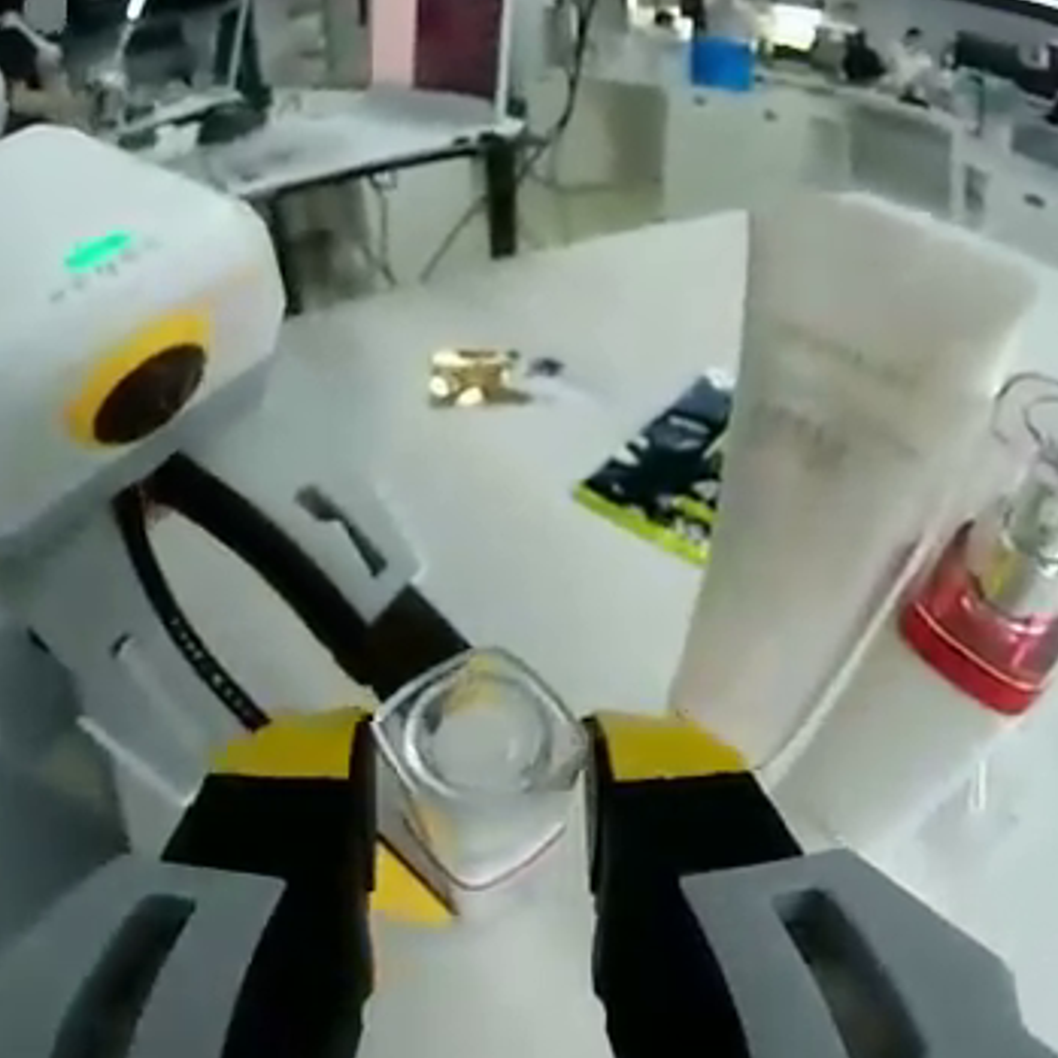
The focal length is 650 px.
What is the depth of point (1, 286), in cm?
6.8
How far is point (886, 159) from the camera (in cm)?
154.4
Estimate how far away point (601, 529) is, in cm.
30.1
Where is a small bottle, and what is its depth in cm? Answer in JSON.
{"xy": [983, 629], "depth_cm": 8.7}
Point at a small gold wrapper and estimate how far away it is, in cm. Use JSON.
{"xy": [465, 377], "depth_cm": 42.1}
